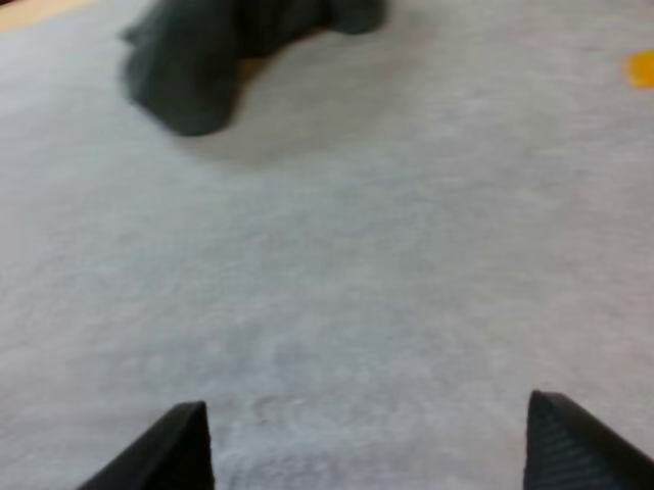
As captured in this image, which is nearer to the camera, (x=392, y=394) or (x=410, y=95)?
(x=392, y=394)

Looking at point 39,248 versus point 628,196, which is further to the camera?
point 39,248

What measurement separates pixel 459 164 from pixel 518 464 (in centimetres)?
17.4

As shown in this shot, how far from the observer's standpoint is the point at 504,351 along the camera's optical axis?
30.4 cm

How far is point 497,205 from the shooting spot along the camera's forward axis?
0.346m

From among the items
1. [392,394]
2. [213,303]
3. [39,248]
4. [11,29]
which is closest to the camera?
[392,394]

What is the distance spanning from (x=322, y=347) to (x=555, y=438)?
248 mm

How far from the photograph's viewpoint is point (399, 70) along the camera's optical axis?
42.8 cm

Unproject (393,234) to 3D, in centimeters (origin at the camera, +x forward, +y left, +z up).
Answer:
(36.0, -3.4, 1.2)

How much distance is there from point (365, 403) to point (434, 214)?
115 mm

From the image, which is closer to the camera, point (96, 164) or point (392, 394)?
point (392, 394)

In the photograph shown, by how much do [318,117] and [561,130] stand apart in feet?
0.527

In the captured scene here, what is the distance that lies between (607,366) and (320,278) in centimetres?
15.8

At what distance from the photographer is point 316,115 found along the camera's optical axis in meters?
0.433

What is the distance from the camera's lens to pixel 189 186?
44.1cm

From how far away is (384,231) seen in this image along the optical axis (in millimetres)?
363

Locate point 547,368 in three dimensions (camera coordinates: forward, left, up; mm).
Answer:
(293, -99, -53)

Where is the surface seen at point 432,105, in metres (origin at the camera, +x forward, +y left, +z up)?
(0.401, -0.063, 0.096)

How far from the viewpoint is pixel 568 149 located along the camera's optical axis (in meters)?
0.349

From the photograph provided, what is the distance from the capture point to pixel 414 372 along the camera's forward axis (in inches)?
12.37

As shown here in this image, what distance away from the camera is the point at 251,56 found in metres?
0.495

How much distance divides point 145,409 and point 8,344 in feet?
0.432

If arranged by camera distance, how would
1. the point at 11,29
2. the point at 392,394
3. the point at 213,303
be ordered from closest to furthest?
the point at 392,394 < the point at 213,303 < the point at 11,29
